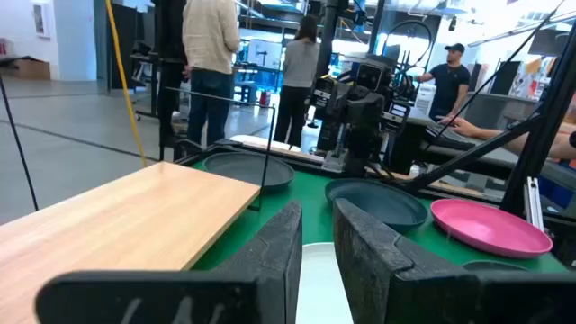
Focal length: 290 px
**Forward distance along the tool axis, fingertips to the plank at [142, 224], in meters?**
0.219 m along the approach axis.

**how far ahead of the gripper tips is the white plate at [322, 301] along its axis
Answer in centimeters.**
17.2 cm or so.

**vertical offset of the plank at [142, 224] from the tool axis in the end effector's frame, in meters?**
You'd move 0.139 m down.

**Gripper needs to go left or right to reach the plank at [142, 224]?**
Looks like left.

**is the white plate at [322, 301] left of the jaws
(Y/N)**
N

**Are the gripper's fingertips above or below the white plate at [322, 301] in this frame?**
The gripper's fingertips appear above the white plate at [322, 301] in the frame.

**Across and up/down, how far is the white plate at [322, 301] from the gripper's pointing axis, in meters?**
It's 0.027 m right and 0.213 m down.

